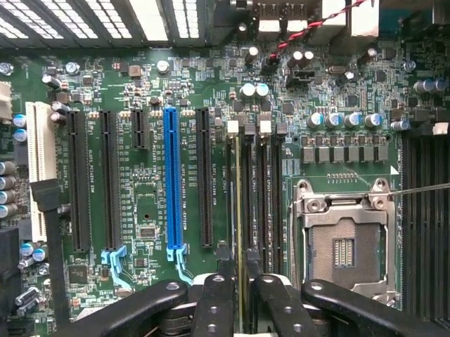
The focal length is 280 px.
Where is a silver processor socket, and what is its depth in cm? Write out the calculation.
Pixel: (343, 243)
Edge pixels: (295, 245), (395, 240)
Span in the image = √((395 - 295)² + (245 - 240)²) = 100 px
True span ≈ 7.2 cm
Distance from the camera = focal length × true span / span in the image = 280 × 7.2 / 100 = 20.2 cm
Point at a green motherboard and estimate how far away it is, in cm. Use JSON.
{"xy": [148, 203], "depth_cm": 18.5}
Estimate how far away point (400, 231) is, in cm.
19.5
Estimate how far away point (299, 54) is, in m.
0.17
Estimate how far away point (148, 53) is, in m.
0.18
